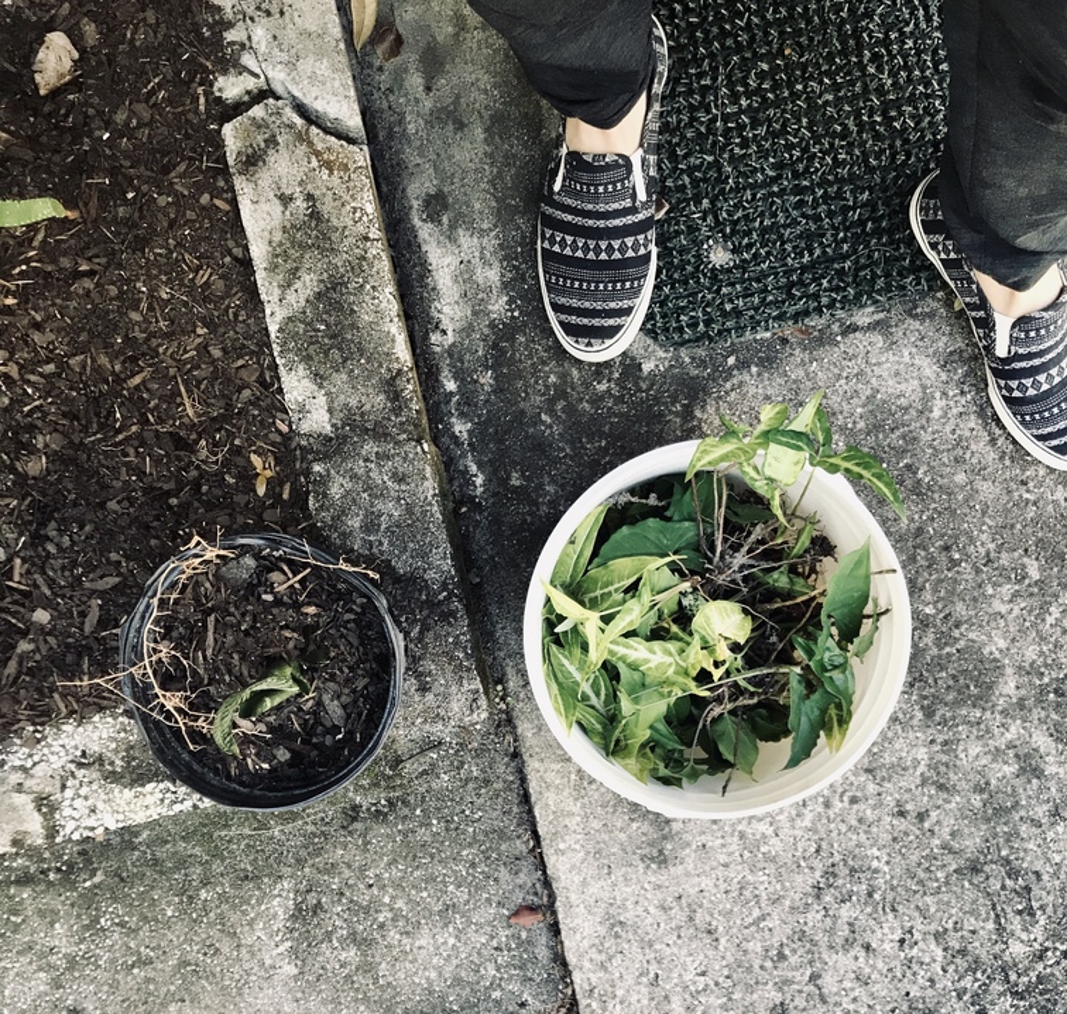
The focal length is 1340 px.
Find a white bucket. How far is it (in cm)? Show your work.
Pixel: (772, 756)
Edge pixels: (532, 683), (911, 635)
Size in the image = √((911 − 532)² + (683 − 635)²) = 382 px
Physical size ≈ 28.2 cm
Distance from the camera = focal length × physical size ÷ size in the image = 1340 × 28.2 ÷ 382 = 98.9 cm
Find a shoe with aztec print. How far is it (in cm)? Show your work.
Pixel: (603, 239)
Edge pixels: (577, 357), (654, 19)
Size in the image = √((654 − 577)² + (357 − 19)²) = 347 px
Physical size ≈ 28.8 cm
Distance from the camera = focal length × physical size ÷ size in the image = 1340 × 28.8 ÷ 347 = 111.2 cm
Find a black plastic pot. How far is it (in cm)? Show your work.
Pixel: (172, 739)
Edge pixels: (133, 708), (401, 655)
Size in the image = √((401 − 133)² + (708 − 655)²) = 273 px
Physical size ≈ 20.7 cm
Distance from the camera = focal length × physical size ÷ size in the image = 1340 × 20.7 ÷ 273 = 101.6 cm
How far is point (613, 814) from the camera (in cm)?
113.0
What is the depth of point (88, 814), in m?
1.102
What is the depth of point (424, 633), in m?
1.118
